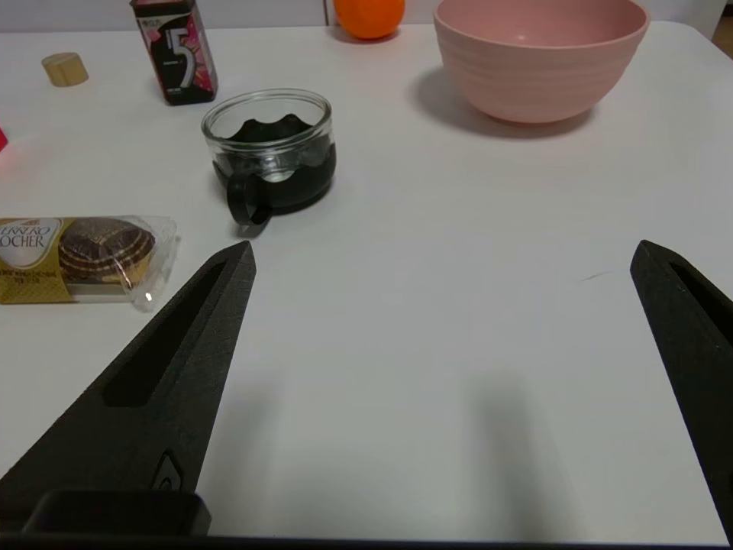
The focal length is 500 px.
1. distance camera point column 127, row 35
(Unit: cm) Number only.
59.4
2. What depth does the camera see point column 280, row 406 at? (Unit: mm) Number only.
215
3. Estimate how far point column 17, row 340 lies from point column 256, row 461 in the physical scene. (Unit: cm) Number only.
14.7
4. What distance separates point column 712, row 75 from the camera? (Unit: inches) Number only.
16.9
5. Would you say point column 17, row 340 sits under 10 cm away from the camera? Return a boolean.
False
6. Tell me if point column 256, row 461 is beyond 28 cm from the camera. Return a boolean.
False
